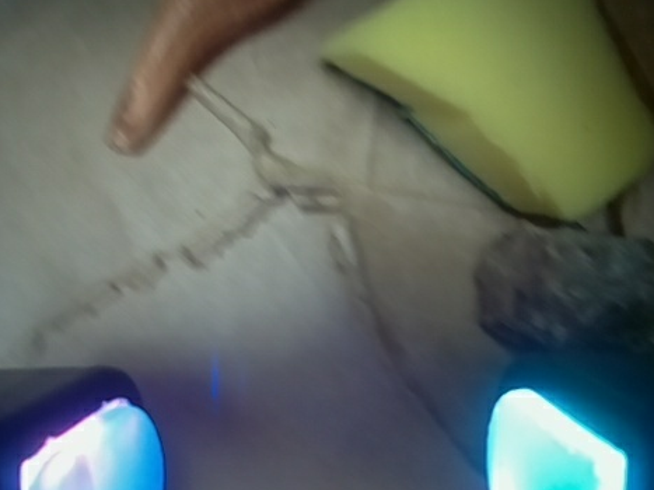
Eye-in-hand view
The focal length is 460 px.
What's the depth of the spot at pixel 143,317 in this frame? 3.9 inches
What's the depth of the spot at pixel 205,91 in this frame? 4.1 inches
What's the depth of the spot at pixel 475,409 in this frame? 4.2 inches
